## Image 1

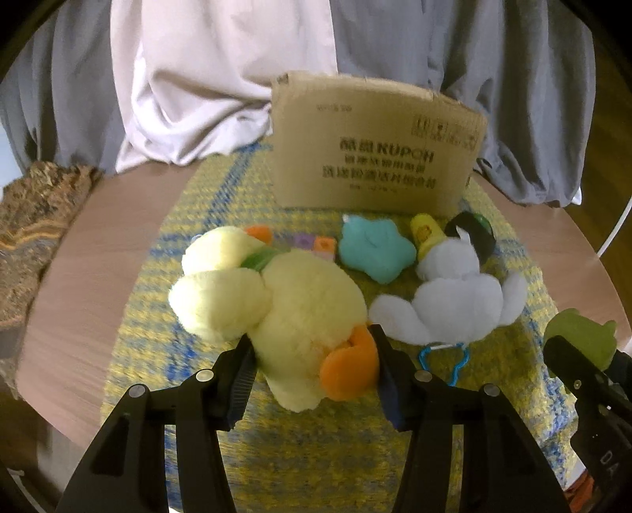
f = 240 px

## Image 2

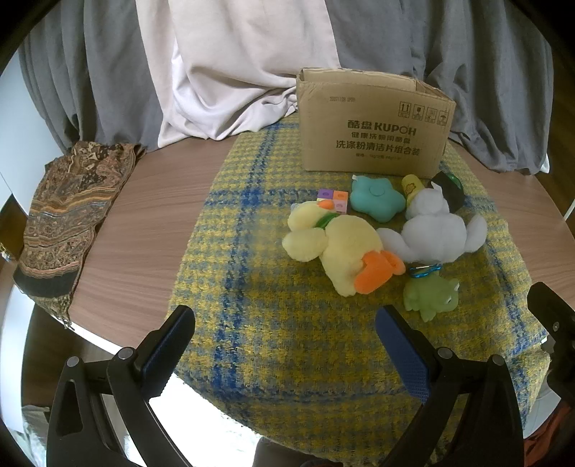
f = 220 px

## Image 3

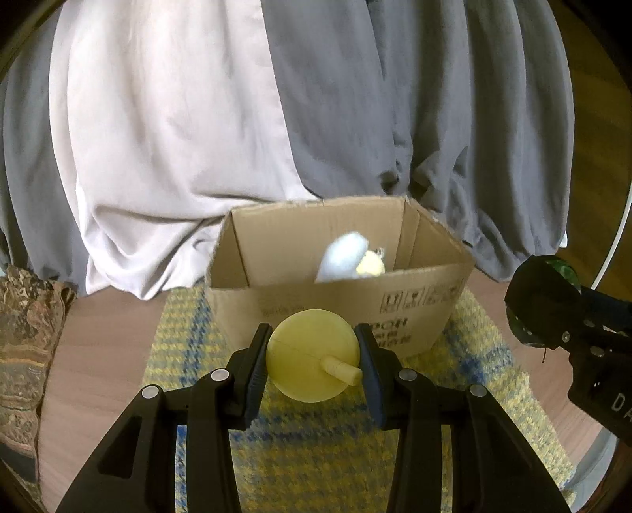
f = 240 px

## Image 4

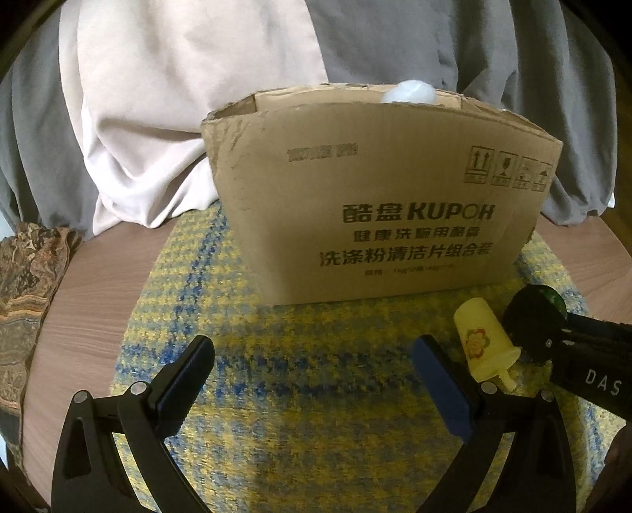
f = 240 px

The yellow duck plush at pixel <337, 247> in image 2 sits 0.186 m from the camera.
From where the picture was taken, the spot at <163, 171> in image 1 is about 0.395 m away.
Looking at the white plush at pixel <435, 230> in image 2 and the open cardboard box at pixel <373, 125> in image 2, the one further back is the open cardboard box.
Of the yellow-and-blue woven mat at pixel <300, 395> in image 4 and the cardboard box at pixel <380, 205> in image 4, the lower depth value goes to the cardboard box.
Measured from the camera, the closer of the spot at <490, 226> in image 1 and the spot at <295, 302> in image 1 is the spot at <295, 302> in image 1.
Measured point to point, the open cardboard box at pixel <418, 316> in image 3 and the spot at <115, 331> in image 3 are 0.471 m apart.
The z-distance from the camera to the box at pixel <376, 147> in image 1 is 0.226 m.
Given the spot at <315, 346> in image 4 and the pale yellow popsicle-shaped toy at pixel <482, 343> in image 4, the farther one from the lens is the spot at <315, 346> in image 4.
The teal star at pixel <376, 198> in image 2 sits 0.265 m from the camera.
